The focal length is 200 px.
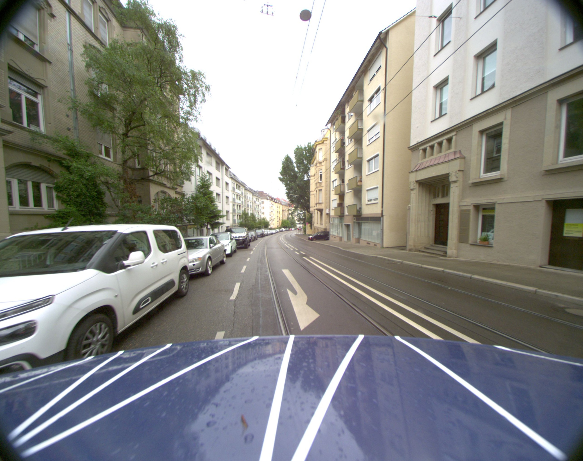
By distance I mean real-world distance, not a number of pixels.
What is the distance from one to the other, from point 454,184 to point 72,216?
18.3 m

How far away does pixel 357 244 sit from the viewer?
20.9 meters

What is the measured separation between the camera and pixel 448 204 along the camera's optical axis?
1090 centimetres

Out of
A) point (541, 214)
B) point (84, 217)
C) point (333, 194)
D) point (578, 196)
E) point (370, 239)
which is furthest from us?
point (333, 194)

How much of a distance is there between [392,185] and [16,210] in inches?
795

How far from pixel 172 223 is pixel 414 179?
579 inches

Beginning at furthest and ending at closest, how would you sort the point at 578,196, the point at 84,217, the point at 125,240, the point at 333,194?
the point at 333,194 > the point at 84,217 > the point at 578,196 > the point at 125,240

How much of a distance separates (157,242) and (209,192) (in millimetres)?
25064

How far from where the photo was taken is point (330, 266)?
9.29 metres

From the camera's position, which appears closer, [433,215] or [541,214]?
[541,214]

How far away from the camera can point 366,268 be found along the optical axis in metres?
8.85

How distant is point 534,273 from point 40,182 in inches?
764

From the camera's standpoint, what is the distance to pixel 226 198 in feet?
132

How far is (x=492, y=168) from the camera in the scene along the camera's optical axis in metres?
9.67

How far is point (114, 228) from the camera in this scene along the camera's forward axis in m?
11.3

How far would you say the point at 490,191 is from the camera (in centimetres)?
836

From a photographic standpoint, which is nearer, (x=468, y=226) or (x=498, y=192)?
(x=498, y=192)

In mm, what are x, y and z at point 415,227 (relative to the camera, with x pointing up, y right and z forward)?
(329, 7325, 12201)

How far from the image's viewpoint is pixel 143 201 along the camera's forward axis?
1472 cm

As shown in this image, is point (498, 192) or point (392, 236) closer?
point (498, 192)

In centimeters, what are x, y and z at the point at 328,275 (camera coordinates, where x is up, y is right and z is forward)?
(-155, 129, 742)

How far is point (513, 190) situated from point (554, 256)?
2.53m

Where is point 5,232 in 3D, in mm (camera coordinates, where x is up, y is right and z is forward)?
(15, -9239, 6593)
